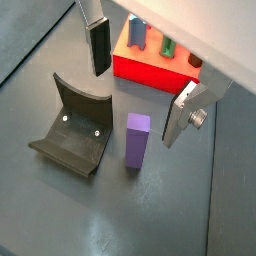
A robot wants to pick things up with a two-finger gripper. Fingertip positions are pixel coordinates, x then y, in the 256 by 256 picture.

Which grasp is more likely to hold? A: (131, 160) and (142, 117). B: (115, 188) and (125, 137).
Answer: A

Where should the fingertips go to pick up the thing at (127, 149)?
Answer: [[117, 153], [153, 123]]

